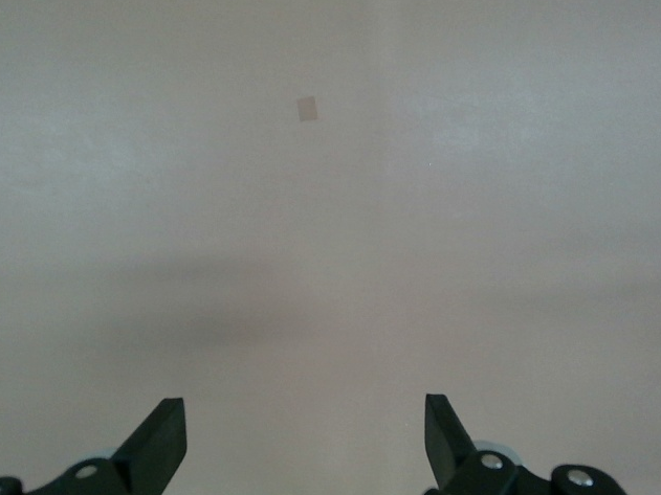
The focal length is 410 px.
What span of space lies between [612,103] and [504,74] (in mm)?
145

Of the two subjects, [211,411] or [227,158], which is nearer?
[227,158]

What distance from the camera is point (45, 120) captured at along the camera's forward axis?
52.6 centimetres

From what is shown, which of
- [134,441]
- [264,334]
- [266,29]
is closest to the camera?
[134,441]

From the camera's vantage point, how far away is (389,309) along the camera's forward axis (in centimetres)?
56.5

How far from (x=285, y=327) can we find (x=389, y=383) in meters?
0.171

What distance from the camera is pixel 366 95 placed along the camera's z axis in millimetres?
518

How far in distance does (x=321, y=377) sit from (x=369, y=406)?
0.084 m

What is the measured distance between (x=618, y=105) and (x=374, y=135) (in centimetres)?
31.6

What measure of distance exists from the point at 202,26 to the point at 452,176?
0.369m

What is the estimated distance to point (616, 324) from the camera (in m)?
0.566

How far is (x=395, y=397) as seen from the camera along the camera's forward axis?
1.927ft

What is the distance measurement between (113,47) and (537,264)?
623 mm

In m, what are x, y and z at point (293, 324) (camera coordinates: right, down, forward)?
(-0.051, 0.109, 0.570)

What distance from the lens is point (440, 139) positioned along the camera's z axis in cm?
52.6

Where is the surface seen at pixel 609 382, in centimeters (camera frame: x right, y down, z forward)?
(40.5, 19.7, 58.1)

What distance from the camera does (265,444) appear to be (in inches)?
23.69

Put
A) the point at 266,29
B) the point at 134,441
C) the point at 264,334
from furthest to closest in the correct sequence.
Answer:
the point at 264,334 → the point at 266,29 → the point at 134,441

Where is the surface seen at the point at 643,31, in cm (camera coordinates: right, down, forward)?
(38.9, -26.8, 50.2)

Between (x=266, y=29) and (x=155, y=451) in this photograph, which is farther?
(x=266, y=29)

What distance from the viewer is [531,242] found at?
0.548 m

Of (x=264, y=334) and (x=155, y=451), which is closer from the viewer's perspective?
(x=155, y=451)

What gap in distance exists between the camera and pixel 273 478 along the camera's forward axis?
2.007 ft
